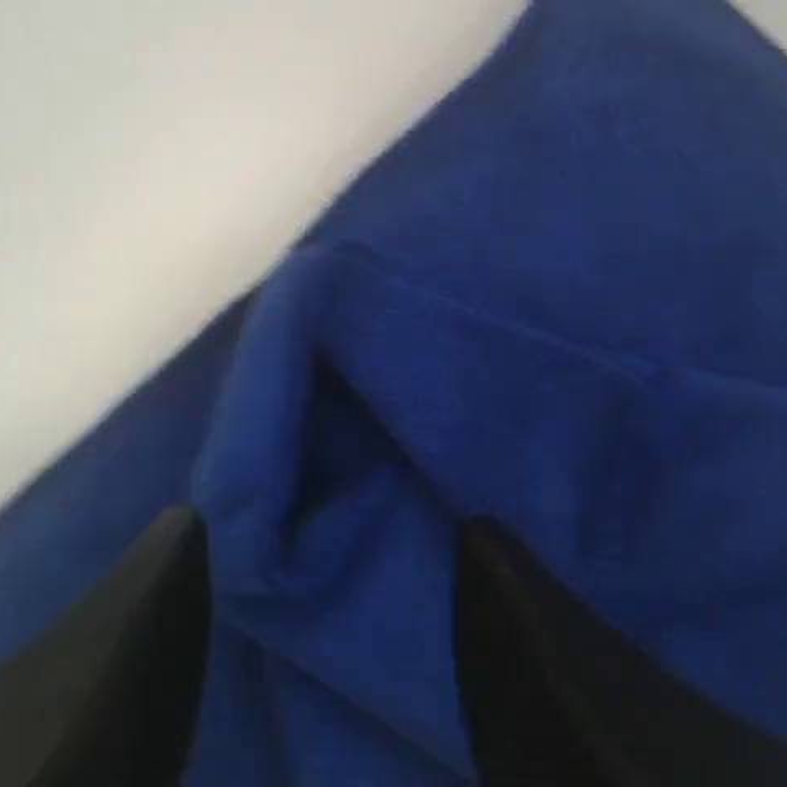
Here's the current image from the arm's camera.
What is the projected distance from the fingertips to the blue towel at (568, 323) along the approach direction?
9.4 cm

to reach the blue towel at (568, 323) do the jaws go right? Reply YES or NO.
YES

